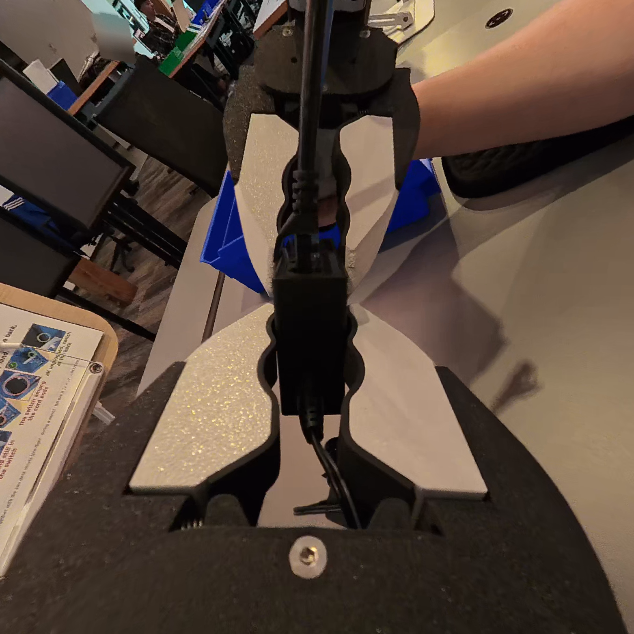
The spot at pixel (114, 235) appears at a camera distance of 377.3 centimeters.
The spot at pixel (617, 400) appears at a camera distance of 20.7 centimeters.
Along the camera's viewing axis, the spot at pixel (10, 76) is 73.0 centimeters out.
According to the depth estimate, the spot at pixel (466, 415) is 7.9 centimeters from the camera.
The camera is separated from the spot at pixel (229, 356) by 9.6 centimeters.
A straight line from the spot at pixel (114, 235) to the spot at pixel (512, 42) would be 436.7 centimeters long.
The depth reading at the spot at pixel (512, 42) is 26.2 centimeters.
